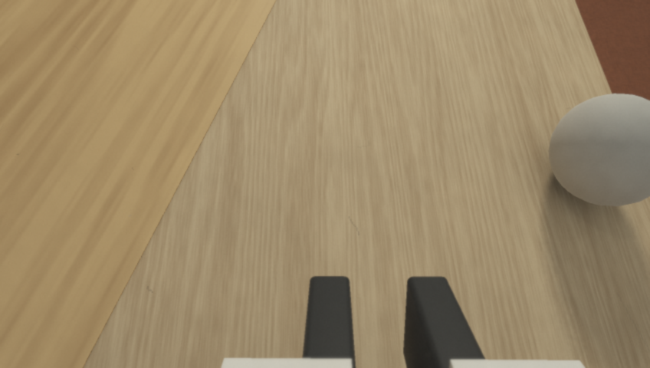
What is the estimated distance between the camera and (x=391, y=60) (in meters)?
0.27

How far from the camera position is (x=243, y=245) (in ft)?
0.66

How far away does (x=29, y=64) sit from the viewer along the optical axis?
0.22 meters

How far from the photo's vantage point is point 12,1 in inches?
9.39

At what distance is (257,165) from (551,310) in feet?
0.51

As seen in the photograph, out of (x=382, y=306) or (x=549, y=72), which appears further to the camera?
(x=549, y=72)

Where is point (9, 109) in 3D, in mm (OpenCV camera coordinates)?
(-148, -35, 210)

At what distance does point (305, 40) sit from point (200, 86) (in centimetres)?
6.9

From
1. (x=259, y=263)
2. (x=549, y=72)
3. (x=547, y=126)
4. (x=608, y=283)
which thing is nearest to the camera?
(x=259, y=263)

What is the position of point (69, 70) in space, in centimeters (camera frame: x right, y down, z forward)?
(-12.8, -5.7, 22.5)

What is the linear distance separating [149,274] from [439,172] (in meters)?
0.15

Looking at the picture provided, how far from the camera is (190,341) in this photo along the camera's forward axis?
178mm

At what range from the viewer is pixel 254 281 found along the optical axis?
0.634 ft

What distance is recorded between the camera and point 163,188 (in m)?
0.20

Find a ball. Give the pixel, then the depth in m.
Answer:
(604, 150), 0.202 m

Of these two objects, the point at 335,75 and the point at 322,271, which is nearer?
the point at 322,271

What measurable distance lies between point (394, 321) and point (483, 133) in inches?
4.75

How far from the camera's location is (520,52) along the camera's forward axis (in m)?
0.29
